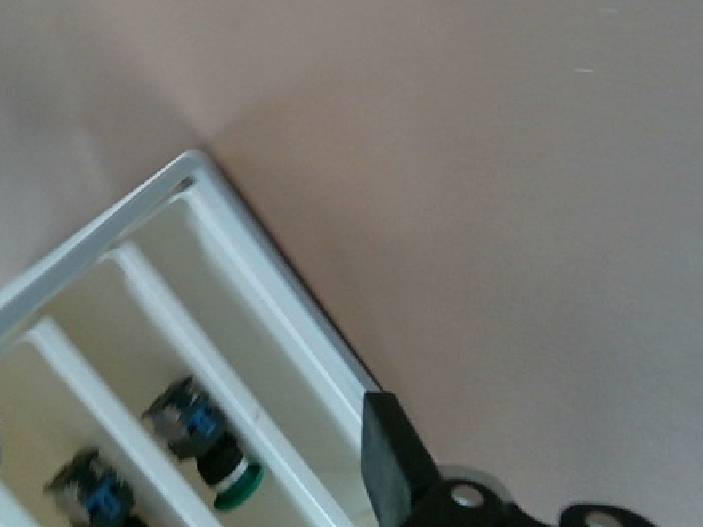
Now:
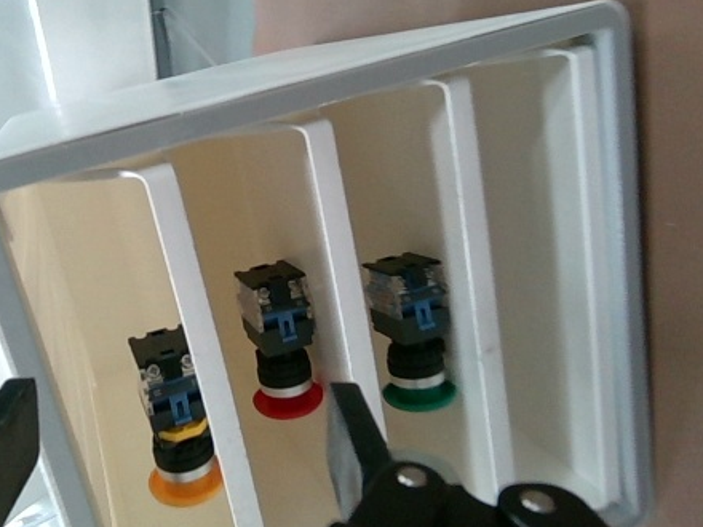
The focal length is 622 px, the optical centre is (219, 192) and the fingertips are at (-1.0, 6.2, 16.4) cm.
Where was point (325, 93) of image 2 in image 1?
[31, 300]
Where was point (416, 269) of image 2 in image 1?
[178, 393]
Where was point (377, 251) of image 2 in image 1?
[146, 398]
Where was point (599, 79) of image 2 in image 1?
[212, 199]
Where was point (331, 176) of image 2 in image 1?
[75, 359]
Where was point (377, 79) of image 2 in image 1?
[64, 272]
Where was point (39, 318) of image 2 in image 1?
out of view
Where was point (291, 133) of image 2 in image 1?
[24, 343]
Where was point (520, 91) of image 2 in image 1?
[172, 230]
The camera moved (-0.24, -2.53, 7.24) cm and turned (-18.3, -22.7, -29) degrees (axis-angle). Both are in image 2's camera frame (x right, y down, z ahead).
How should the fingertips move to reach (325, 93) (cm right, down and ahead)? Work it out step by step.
Match in image 1: (31, 300)
Lens distortion: small
With the camera's turn undone = (31, 300) rotated by (18.3, 22.7, 29) degrees = (296, 64)
Shift in x = 296 − 325 = -29 px
Pixels from centre = 296 − 219 = 77 px
Depth = (focal length × move right − pixels from centre × move ahead) / shift = (622 × (-0.24) − 77 × 7.24) / (-29) = (-149.28 − 557.48) / (-29) = -706.76 / (-29) = 24.4 cm
Right of the camera = (x − centre x) × depth / focal length = (325 − 219) × 24.4 / 622 = 4.2 cm
Down from the camera = (y − centre y) × depth / focal length = (93 − 192) × 24.4 / 622 = -3.9 cm
From the fingertips = (right, down, depth) − fingertips = (4.2, -3.9, 24.4) − (-1.0, 6.2, 16.4) = (5.2, -10.1, 8.0) cm
Between the fingers? no
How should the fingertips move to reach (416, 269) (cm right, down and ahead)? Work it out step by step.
Match in image 1: (178, 393)
Lens distortion: small
With the camera's turn undone = (178, 393) rotated by (18.3, 22.7, 29) degrees = (376, 214)
Shift in y = 214 − 269 = -55 px
Pixels from centre = 214 − 192 = 22 px
Depth = (focal length × move down − pixels from centre × move ahead) / shift = (622 × (-2.53) − 22 × 7.24) / (-55) = (-1573.66 − 159.28) / (-55) = -1732.94 / (-55) = 31.5 cm
Right of the camera = (x − centre x) × depth / focal length = (416 − 219) × 31.5 / 622 = 10.0 cm
Down from the camera = (y − centre y) × depth / focal length = (269 − 192) × 31.5 / 622 = 3.9 cm
From the fingertips = (right, down, depth) − fingertips = (10.0, 3.9, 31.5) − (-1.0, 6.2, 16.4) = (11.0, -2.3, 15.1) cm
Between the fingers? no
